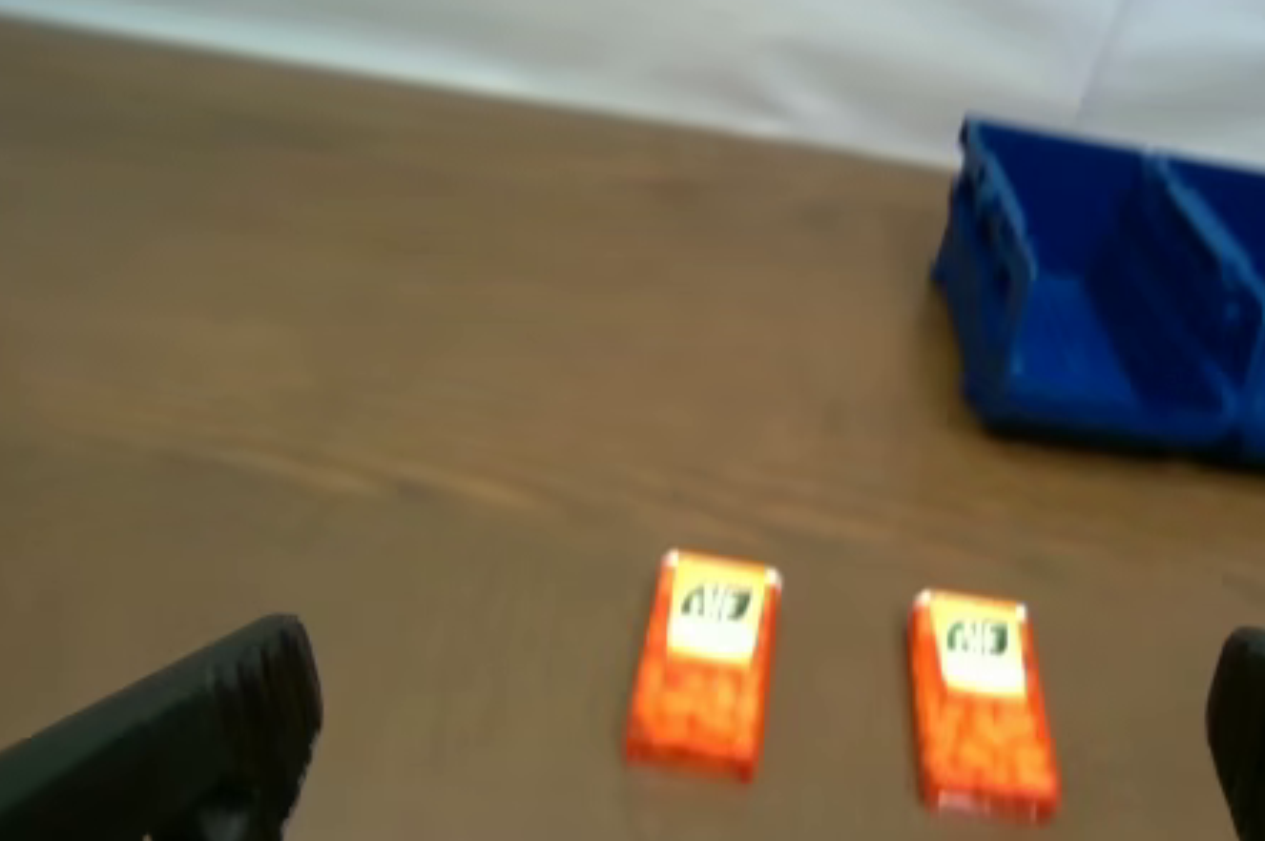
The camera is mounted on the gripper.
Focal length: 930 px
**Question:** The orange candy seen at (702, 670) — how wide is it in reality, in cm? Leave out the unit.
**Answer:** 3.7

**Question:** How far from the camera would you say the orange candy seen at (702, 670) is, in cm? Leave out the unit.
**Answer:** 26.4

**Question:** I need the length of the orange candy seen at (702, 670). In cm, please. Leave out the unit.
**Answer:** 6.4

